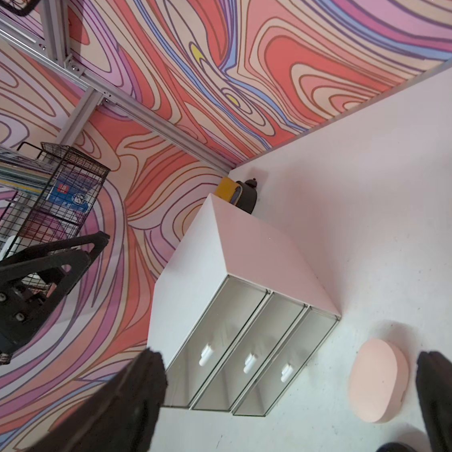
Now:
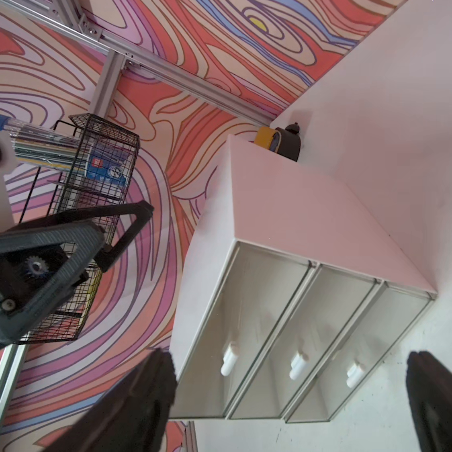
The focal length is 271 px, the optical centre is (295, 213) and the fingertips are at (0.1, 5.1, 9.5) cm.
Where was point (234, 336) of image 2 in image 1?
[210, 339]
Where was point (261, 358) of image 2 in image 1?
[225, 357]
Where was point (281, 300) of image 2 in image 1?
[243, 316]
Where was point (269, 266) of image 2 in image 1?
[237, 292]
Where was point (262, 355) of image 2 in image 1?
[226, 355]
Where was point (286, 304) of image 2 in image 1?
[247, 319]
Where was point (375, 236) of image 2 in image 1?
[307, 277]
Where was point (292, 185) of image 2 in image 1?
[256, 236]
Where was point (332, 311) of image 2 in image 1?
[274, 326]
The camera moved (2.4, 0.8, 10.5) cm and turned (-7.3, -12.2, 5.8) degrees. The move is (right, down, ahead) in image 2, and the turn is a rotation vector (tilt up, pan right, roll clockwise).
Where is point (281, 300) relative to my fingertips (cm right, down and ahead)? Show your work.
In image 1: (243, 316)
Lens distortion: small
Corrected for the turn = (243, 316) rotated by (7.3, 12.2, -5.8) degrees = (311, 279)
Disparity in x = 311 − 281 = 30 px
Pixels from centre = 311 − 295 = 16 px
Depth = (focal length × move right − pixels from centre × move ahead) ÷ disparity = (271 × 2.4 − 16 × 10.5) ÷ 30 = (650.4 − 168) ÷ 30 = 482.4 ÷ 30 = 16.1 cm
Right of the camera ≈ -0.9 cm
Down from the camera ≈ 4.8 cm
From the fingertips = (right, down, depth) − fingertips = (-0.9, 4.8, 16.1) − (0.1, 5.1, 9.5) = (-1.0, -0.3, 6.6) cm
Between the fingers? no
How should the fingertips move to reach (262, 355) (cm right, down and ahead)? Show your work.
In image 1: (226, 355)
Lens distortion: small, but non-square pixels can throw off triangulation
Depth ≈ 17.8 cm
Right of the camera ≈ -2.2 cm
Down from the camera ≈ 8.7 cm
From the fingertips = (right, down, depth) − fingertips = (-2.2, 8.7, 17.8) − (0.1, 5.1, 9.5) = (-2.3, 3.6, 8.3) cm
Between the fingers? no
